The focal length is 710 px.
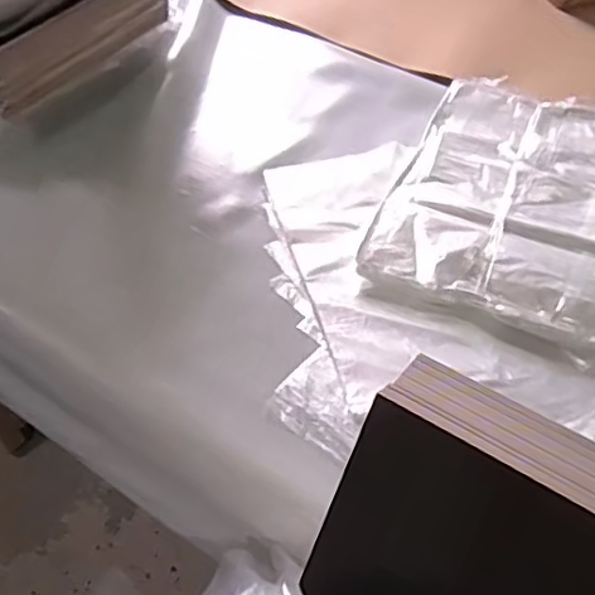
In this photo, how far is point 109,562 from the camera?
1.256 metres

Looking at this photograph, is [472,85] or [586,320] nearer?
[586,320]

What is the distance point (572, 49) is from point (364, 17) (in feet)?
0.860

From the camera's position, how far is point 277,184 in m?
0.736

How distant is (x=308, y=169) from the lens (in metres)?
0.756

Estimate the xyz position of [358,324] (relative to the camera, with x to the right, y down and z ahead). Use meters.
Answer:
(0.053, 0.024, 0.614)

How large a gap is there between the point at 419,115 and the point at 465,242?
0.207 meters

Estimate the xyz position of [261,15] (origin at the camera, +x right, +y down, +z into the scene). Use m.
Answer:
(-0.048, -0.369, 0.948)

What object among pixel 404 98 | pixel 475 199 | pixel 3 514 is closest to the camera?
pixel 475 199

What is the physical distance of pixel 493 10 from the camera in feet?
3.064

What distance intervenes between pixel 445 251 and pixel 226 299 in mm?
205

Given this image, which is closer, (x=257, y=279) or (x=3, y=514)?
(x=257, y=279)

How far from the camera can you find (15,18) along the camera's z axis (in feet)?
2.151

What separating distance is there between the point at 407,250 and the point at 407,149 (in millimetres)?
159

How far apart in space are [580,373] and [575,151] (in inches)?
10.67

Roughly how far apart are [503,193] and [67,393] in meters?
0.460

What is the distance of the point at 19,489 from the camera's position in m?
1.304

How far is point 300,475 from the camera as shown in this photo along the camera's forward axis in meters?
0.526

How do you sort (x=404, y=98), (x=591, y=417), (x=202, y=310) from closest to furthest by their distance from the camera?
1. (x=591, y=417)
2. (x=202, y=310)
3. (x=404, y=98)

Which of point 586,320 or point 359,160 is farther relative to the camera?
point 359,160

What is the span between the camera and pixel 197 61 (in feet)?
2.842

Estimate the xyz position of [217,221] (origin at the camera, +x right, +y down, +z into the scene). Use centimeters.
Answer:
(-8.0, -7.5, 69.9)

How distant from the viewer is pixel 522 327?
0.614m
